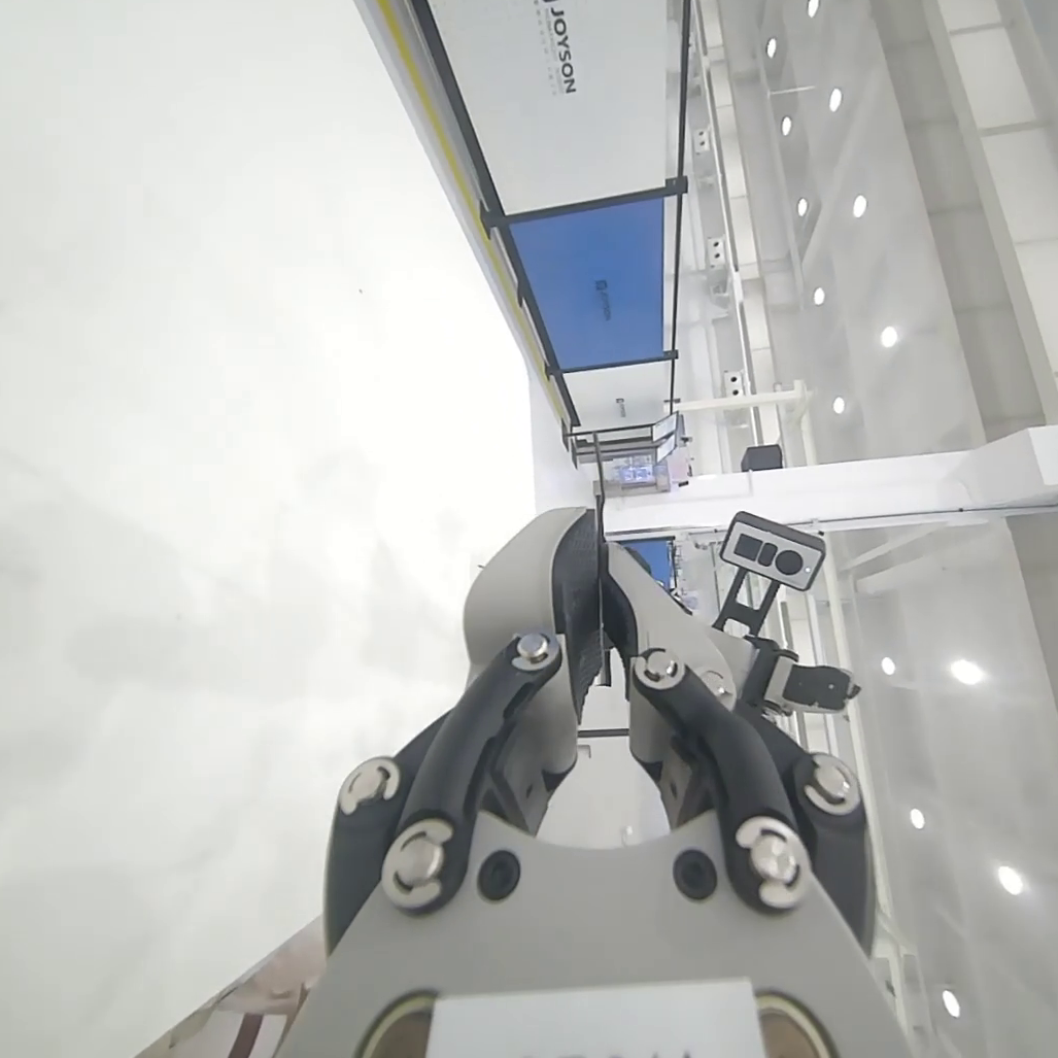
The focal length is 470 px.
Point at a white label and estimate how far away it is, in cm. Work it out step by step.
Pixel: (675, 1018)
Edge pixels: (433, 1018), (756, 1018)
Span in pixels = 756 - 433 = 323 px
True span ≈ 3.5 cm
Depth = focal length · true span / span in pixels = 470 · 3.5 / 323 = 5.1 cm
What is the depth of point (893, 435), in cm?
388.7
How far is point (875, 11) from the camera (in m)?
3.638
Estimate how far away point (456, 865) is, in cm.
5.9
